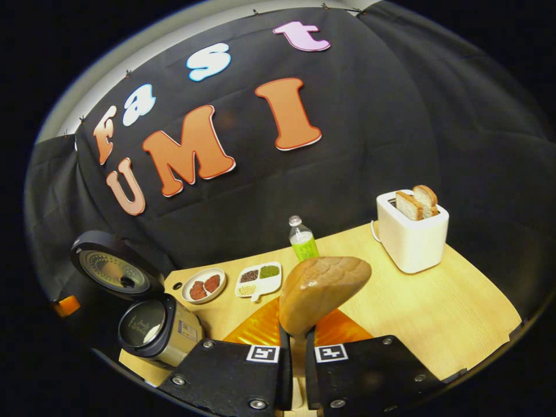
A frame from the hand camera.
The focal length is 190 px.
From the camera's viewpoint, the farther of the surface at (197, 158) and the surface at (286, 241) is the surface at (286, 241).
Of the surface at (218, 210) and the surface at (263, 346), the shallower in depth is the surface at (263, 346).
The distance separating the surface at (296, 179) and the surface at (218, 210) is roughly 33.6 cm.
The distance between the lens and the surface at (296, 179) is 64.5 cm.
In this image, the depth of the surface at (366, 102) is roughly 51.3 cm.
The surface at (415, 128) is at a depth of 51.6 cm.
